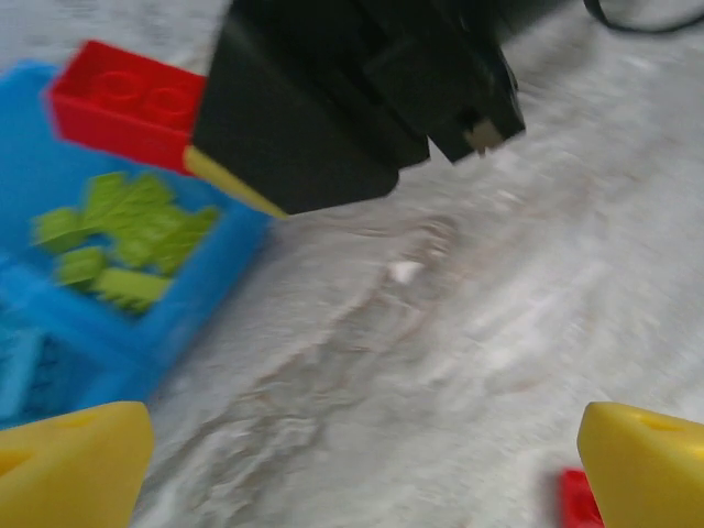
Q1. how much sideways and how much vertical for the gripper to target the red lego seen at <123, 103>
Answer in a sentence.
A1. Shift 77 mm to the left and 59 mm up.

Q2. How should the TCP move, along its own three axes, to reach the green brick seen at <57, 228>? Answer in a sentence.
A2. The fingertips will meet the green brick seen at <57, 228> after a gripper-frame move of 265 mm to the left, 60 mm down and 277 mm forward.

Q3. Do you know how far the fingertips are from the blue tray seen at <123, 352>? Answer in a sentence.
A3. I estimate 213 mm.

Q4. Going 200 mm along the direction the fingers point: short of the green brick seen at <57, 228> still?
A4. yep

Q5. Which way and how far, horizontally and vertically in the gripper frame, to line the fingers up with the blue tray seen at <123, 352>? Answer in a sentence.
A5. To line the gripper up with the blue tray seen at <123, 352> in its own frame, it should move 141 mm to the left and 84 mm down.

